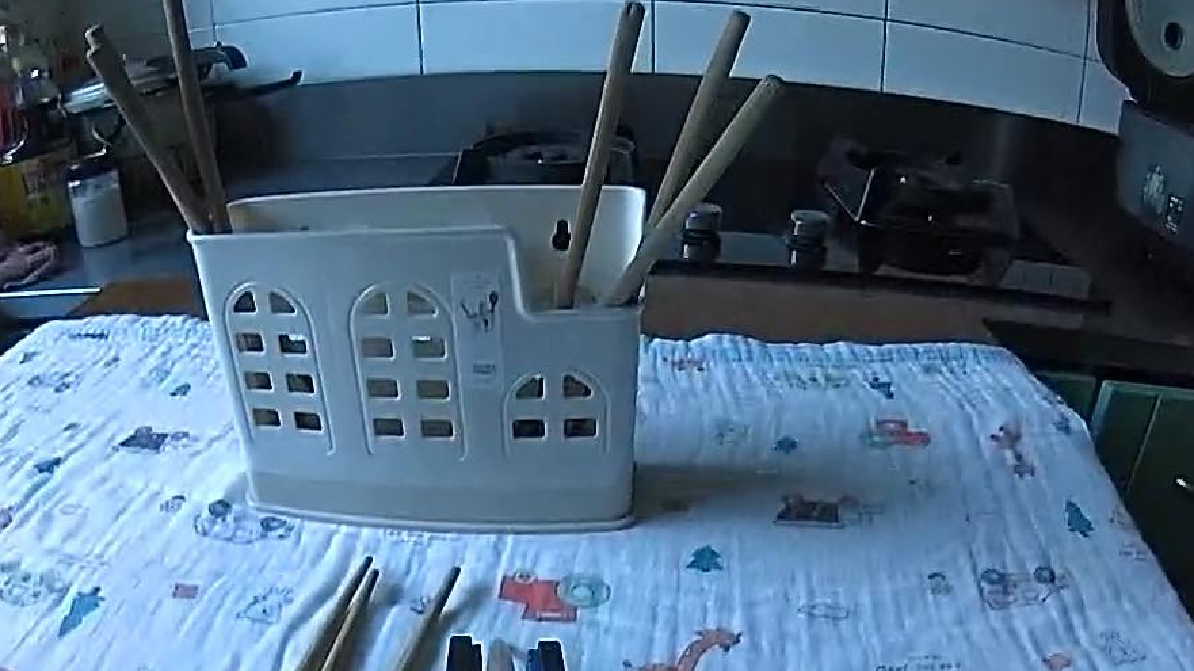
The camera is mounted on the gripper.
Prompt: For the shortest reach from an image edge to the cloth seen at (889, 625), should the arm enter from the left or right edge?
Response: Right

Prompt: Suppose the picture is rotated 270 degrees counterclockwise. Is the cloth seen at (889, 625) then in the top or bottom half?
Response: Bottom

